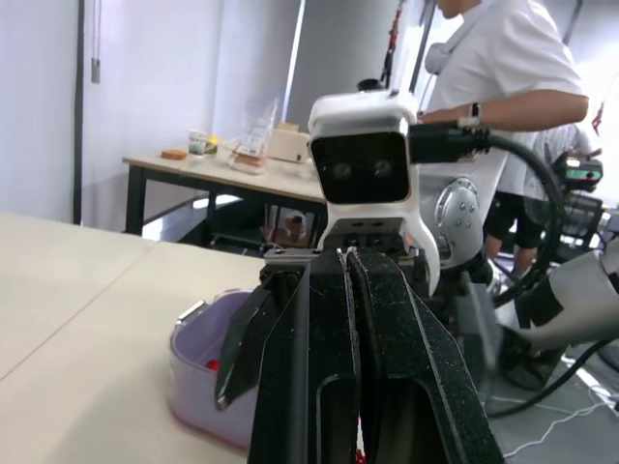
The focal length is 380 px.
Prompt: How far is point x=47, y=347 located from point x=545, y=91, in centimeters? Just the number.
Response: 103.2

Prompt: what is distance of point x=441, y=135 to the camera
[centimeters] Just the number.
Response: 16.5

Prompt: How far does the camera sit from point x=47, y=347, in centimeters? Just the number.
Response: 38.7

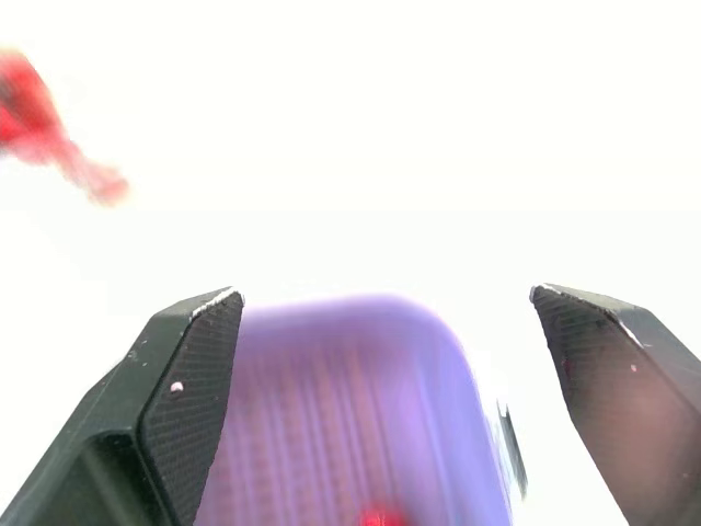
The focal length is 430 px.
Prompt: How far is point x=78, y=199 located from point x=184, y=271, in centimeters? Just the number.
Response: 7.0

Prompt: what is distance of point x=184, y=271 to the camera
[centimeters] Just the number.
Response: 23.3

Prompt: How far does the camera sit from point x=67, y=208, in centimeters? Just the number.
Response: 23.1

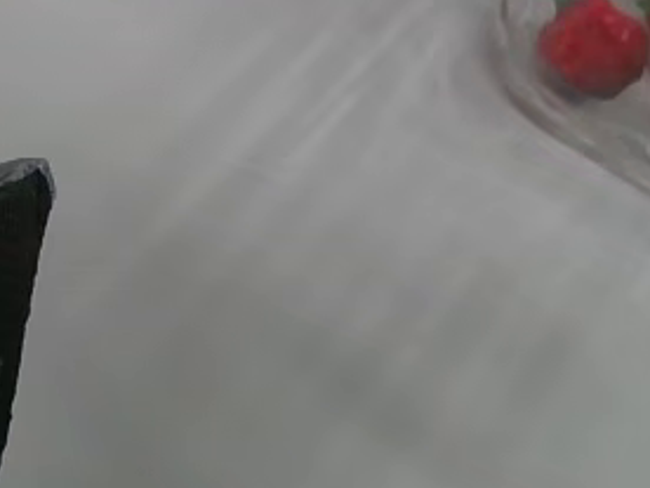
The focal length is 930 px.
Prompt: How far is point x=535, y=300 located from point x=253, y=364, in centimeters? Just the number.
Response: 7.0

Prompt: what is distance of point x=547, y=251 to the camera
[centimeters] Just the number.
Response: 23.3

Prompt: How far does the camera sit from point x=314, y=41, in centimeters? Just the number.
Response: 25.2

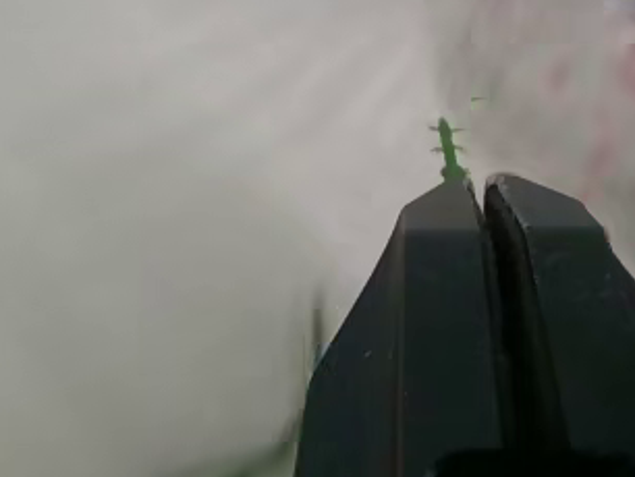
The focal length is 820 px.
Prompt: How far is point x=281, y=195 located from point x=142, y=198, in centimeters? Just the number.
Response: 3.2

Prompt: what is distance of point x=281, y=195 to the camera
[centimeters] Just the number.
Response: 19.8

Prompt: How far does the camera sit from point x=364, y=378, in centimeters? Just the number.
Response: 6.7

